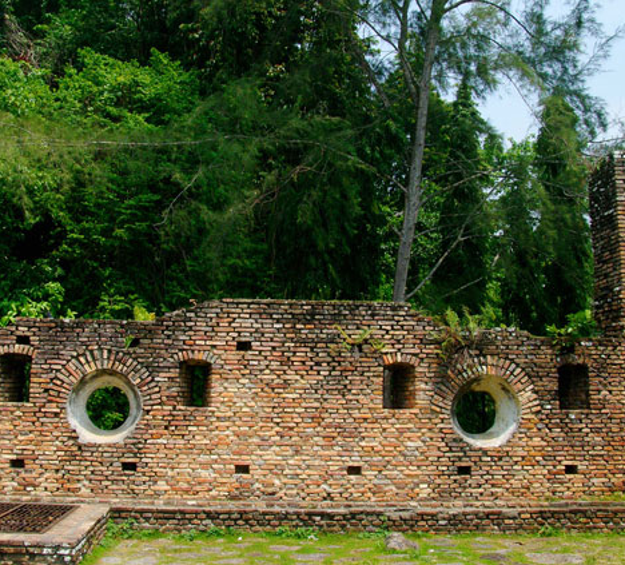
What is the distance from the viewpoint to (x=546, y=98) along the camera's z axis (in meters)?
11.3

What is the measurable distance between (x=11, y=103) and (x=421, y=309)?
819 centimetres

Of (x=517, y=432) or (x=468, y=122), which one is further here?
(x=468, y=122)

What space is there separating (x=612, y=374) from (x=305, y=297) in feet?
19.2

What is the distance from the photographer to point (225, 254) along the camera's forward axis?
11855 mm

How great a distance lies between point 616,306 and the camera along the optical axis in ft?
29.4

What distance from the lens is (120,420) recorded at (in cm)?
1101

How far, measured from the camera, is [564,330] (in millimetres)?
8902

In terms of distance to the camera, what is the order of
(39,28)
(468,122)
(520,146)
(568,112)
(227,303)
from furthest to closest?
(520,146)
(39,28)
(468,122)
(568,112)
(227,303)

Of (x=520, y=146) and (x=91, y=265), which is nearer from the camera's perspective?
(x=91, y=265)

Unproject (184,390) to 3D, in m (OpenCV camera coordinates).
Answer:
(-1.56, 1.32, 8.22)

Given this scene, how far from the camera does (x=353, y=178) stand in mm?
12175

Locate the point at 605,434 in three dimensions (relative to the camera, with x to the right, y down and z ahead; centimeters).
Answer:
(363, 189, 862)

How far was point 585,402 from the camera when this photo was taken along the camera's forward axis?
8866 mm

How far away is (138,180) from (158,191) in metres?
0.71

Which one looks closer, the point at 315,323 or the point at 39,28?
the point at 315,323

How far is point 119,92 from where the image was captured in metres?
13.9

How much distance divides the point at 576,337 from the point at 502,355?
100cm

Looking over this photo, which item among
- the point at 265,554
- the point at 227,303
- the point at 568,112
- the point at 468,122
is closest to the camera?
the point at 265,554

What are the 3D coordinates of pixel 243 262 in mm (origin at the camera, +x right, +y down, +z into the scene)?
(-1284, -375, 12535)

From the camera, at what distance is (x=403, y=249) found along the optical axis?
12036mm

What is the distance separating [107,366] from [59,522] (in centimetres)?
201

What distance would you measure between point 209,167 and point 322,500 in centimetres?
601
